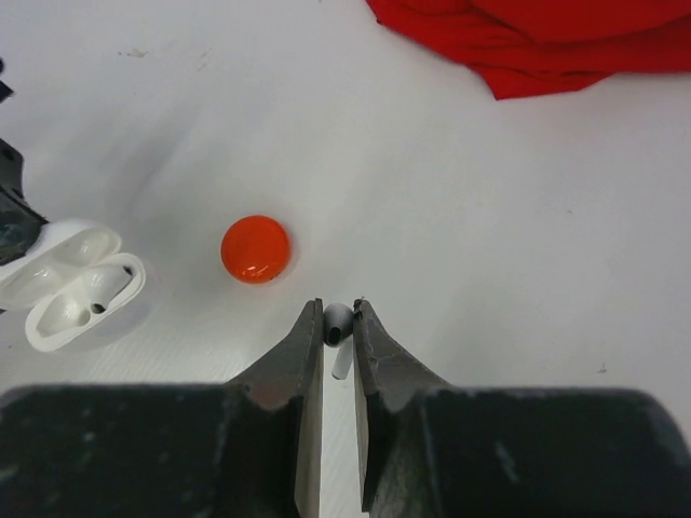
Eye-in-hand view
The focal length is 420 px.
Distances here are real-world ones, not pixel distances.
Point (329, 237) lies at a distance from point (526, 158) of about 0.156 m.
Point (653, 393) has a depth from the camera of 0.252 m.
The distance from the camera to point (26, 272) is 0.141 m.
